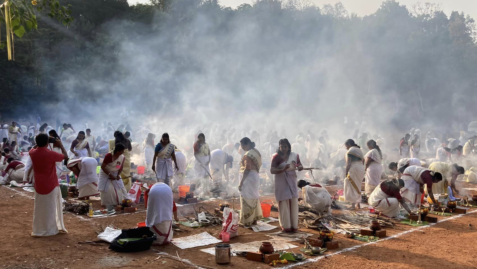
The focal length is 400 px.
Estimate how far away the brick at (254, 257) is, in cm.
600.4
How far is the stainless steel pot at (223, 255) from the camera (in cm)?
577.7
